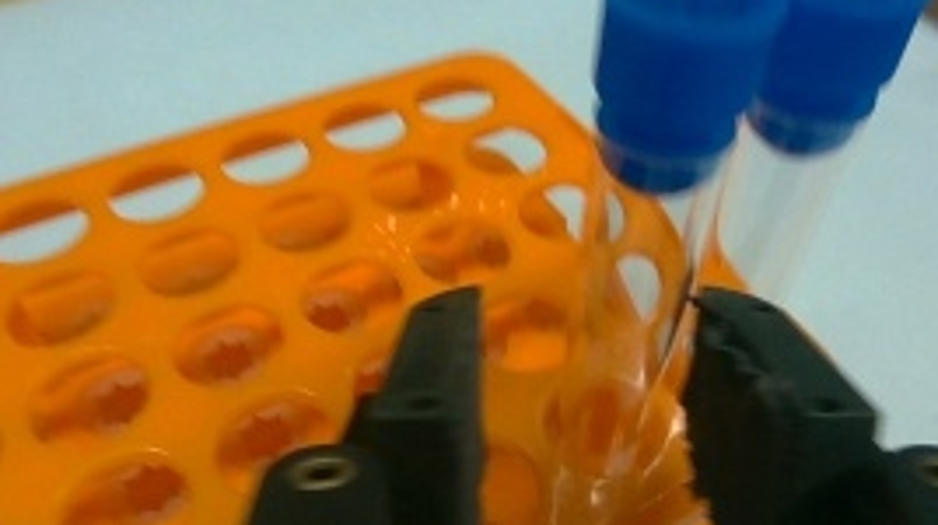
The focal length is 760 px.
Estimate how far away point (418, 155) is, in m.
0.162
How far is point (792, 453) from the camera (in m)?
0.071
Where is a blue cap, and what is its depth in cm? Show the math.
Location: (691, 19)
Endpoints: (596, 64), (756, 78)
Size in pixels = √((756 - 596)² + (78 - 64)²) = 161 px
Physical size ≈ 1.4 cm
Distance = focal length × physical size / size in pixels = 760 × 1.4 / 161 = 6.6 cm
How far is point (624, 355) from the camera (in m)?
0.089
